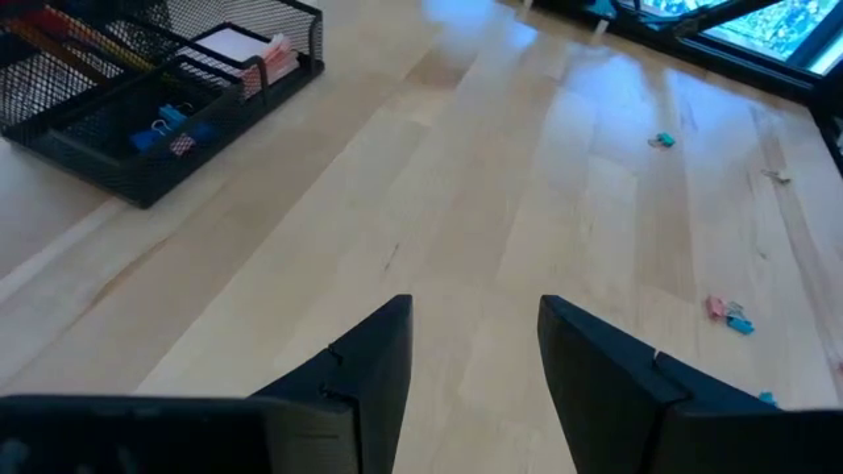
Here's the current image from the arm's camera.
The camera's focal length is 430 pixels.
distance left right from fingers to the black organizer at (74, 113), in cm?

left: 23.1

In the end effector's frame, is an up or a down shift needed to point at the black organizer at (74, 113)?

up

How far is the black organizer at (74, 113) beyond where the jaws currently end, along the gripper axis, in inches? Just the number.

7.0

